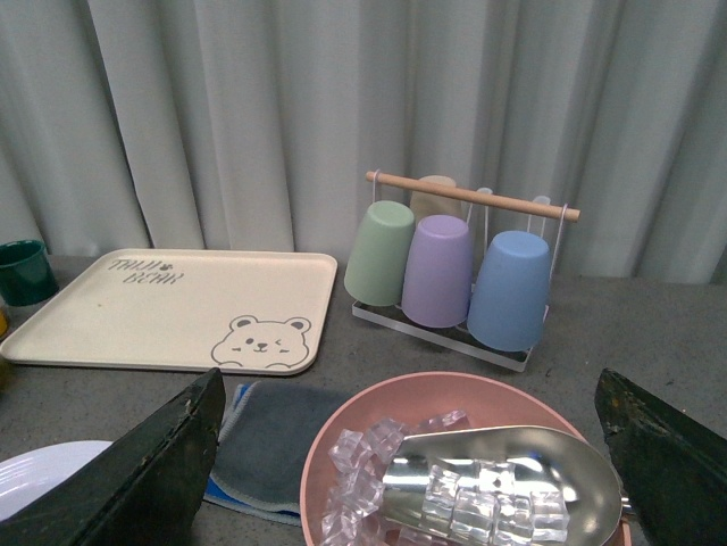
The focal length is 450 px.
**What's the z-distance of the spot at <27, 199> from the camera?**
Maybe 27.8 inches.

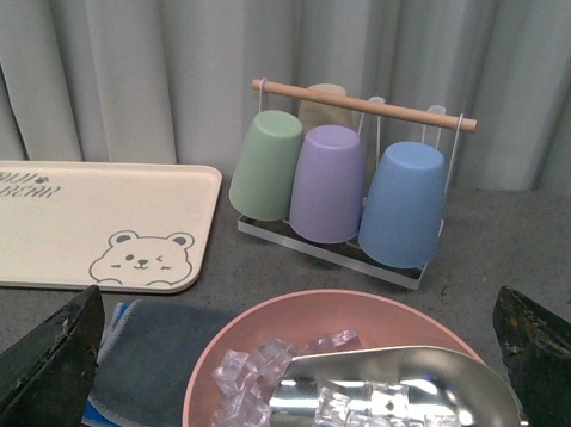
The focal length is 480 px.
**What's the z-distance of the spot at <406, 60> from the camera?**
Maybe 26.0 inches.

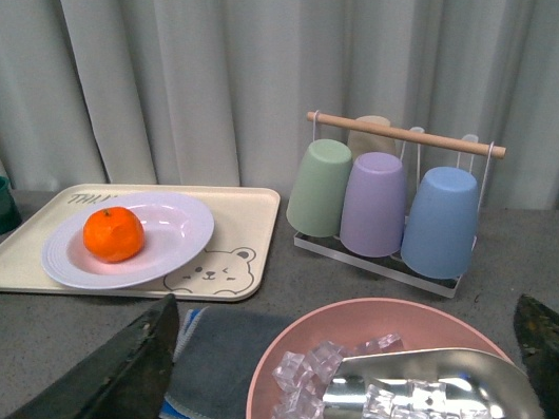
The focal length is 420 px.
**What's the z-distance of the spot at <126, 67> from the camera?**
Maybe 25.1 inches.

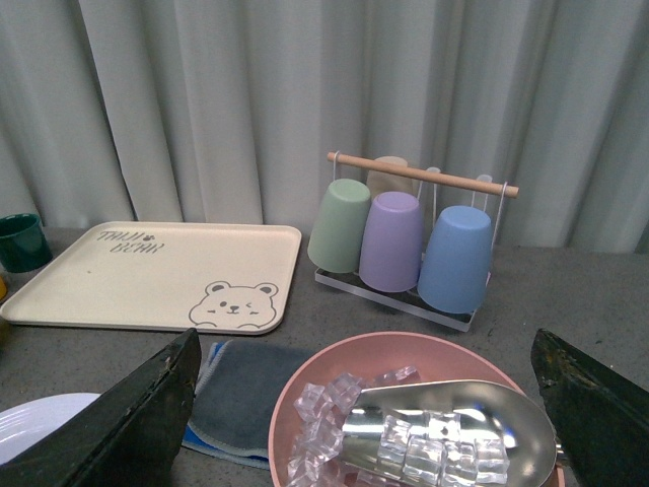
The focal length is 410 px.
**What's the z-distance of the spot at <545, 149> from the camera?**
Maybe 25.1 inches.

